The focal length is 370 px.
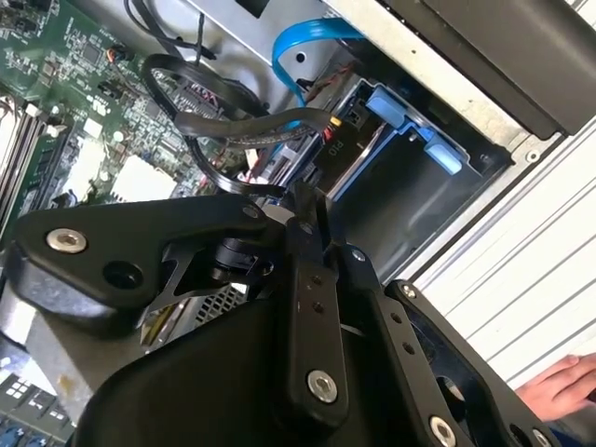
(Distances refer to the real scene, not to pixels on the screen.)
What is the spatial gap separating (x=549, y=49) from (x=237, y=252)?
126 mm

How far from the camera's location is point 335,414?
0.203ft

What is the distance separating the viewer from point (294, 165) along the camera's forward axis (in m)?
0.178

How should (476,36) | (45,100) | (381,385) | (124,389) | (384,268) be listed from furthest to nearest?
(45,100) > (384,268) > (476,36) > (381,385) > (124,389)

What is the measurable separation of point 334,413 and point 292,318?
21mm

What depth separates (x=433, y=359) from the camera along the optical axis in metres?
0.105

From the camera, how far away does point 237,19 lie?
192 millimetres

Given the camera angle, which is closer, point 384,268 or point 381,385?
point 381,385

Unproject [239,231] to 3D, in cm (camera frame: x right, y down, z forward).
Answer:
(-1.6, 0.3, 10.4)

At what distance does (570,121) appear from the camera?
132mm

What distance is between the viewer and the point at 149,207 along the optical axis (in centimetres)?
9.2

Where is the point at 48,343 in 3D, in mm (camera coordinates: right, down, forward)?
(-45, 22, 66)

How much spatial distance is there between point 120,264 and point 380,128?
123 mm

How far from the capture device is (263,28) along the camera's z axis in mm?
192

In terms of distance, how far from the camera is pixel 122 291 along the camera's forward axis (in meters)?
0.068

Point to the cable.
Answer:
(304, 33)

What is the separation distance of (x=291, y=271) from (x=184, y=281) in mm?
31
